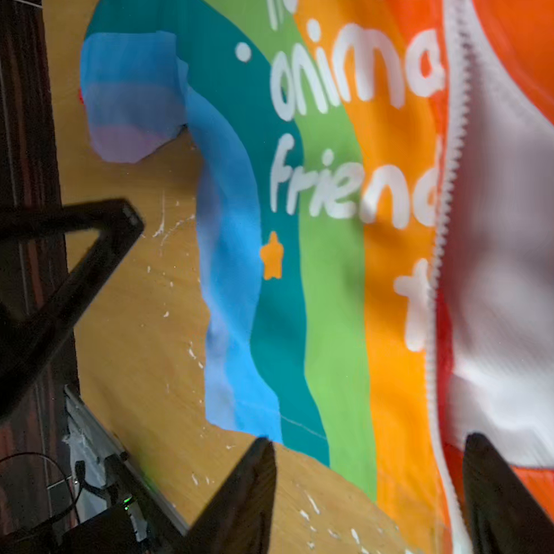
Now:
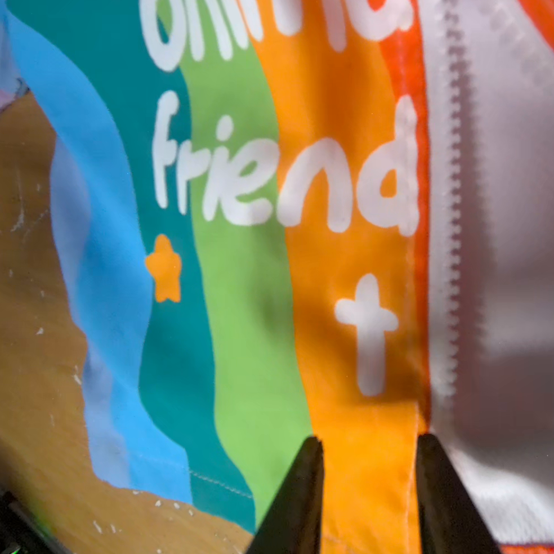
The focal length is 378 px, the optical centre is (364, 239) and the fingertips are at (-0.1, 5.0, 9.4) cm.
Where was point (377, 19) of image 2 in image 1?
[426, 83]
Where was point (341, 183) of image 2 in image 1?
[401, 194]
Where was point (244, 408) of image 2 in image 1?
[325, 360]
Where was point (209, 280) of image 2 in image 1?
[306, 261]
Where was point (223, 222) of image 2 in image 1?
[325, 217]
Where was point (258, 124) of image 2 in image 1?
[349, 154]
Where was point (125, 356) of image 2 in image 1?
[241, 319]
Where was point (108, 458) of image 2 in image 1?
[220, 405]
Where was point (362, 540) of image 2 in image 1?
[407, 480]
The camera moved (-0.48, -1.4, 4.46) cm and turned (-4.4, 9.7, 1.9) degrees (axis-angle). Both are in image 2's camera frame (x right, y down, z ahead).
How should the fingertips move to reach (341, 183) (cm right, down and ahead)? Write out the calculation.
Same point in image 1: (401, 194)
Lens distortion: small
With the camera's turn undone = (401, 194) rotated by (4.4, -9.7, -1.9) degrees = (335, 164)
Parallax in y = 164 − 183 = -19 px
Pixels from centre = 164 − 239 = -75 px
Depth = (focal length × move down − pixels from centre × move ahead) / parallax = (378 × (-1.4) − (-75) × 4.46) / (-19) = (-529.2 − (-334.5)) / (-19) = -194.7 / (-19) = 10.2 cm
Right of the camera = (x − centre x) × depth / focal length = (341 − 364) × 10.2 / 378 = -0.6 cm
Down from the camera = (y − centre y) × depth / focal length = (183 − 239) × 10.2 / 378 = -1.5 cm
From the fingertips = (right, down, depth) − fingertips = (-0.6, -1.5, 10.2) − (-0.1, 5.0, 9.4) = (-0.5, -6.5, 0.8) cm
Between the fingers? no
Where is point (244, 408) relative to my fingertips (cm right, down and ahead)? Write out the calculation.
Same point in image 1: (325, 360)
Lens distortion: small
With the camera's turn undone = (325, 360) rotated by (4.4, -9.7, -1.9) degrees = (264, 334)
Parallax in y = 334 − 408 = -74 px
Pixels from centre = 334 − 239 = 95 px
Depth = (focal length × move down − pixels from centre × move ahead) / parallax = (378 × (-1.4) − 95 × 4.46) / (-74) = (-529.2 − 423.7) / (-74) = -952.9 / (-74) = 12.9 cm
Right of the camera ≈ -4.1 cm
Down from the camera ≈ 5.4 cm
From the fingertips = (right, down, depth) − fingertips = (-4.1, 5.4, 12.9) − (-0.1, 5.0, 9.4) = (-4.0, 0.4, 3.5) cm
Between the fingers? no
